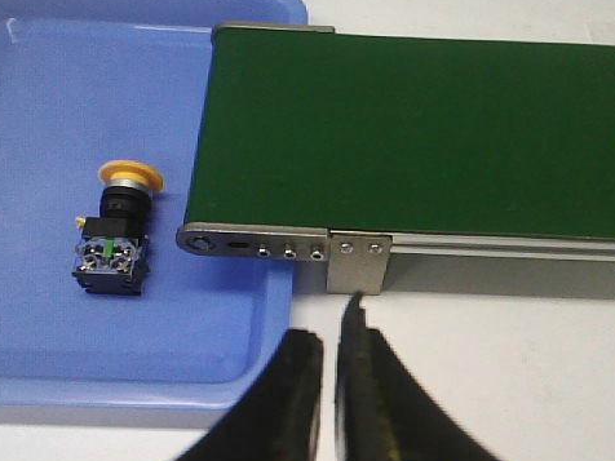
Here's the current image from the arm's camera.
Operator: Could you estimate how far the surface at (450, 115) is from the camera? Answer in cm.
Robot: approximately 37.5 cm
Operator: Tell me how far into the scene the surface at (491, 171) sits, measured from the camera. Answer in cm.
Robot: approximately 35.3 cm
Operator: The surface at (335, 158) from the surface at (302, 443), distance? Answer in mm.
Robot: approximately 283 mm
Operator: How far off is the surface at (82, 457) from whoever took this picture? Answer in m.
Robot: approximately 0.340 m
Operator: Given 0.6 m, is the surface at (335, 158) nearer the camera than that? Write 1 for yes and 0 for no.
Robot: 1
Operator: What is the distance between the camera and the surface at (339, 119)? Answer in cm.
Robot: approximately 37.3 cm
